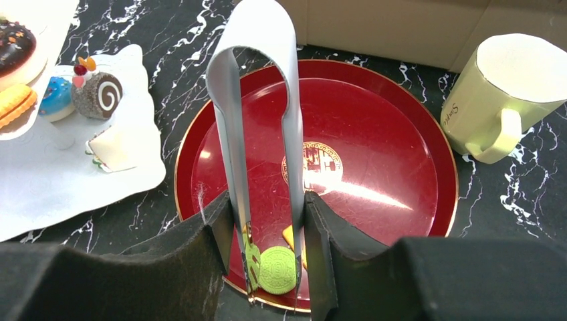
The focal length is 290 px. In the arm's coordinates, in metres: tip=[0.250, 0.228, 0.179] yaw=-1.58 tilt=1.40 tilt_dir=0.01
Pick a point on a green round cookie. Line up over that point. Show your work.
Green round cookie: pixel (278, 280)
Where the gripper would land: (268, 197)
Offset right in the picture ≈ -0.009 m (measured parallel to the ground, though from here the point appears right of the landing spot)
Offset up in the picture ≈ -0.018 m
Picture right, in the arm's axes = (cos(yaw), sin(yaw)) = (cos(-1.58), sin(-1.58)) = (-0.009, -1.000)
Picture up, in the arm's axes = (-sin(yaw), cos(yaw)) = (1.000, -0.009)
Move = offset right · picture right + offset up · picture up = -0.009 · (-0.009, -1.000) + (-0.018) · (1.000, -0.009) = (-0.018, 0.009) m
Goal = tip + move = (0.250, 0.228) + (-0.018, 0.009) = (0.232, 0.237) m
Distance to move = √((-0.018)² + 0.009²) = 0.02012 m
Lined up before the move (within 0.02 m)? 0.02012 ≥ 0.02, so no
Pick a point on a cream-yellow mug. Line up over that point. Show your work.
Cream-yellow mug: pixel (509, 91)
Where the gripper would land: (268, 197)
Offset right in the picture ≈ 0.194 m
Offset up in the picture ≈ 0.111 m
Picture right, in the arm's axes = (cos(yaw), sin(yaw)) = (cos(-1.58), sin(-1.58)) = (-0.009, -1.000)
Picture up, in the arm's axes = (-sin(yaw), cos(yaw)) = (1.000, -0.009)
Move = offset right · picture right + offset up · picture up = 0.194 · (-0.009, -1.000) + 0.111 · (1.000, -0.009) = (0.109, -0.195) m
Goal = tip + move = (0.250, 0.228) + (0.109, -0.195) = (0.359, 0.033) m
Distance to move = √(0.109² + (-0.195)²) = 0.223 m
Lined up before the move (within 0.02 m)? 0.223 ≥ 0.02, so no
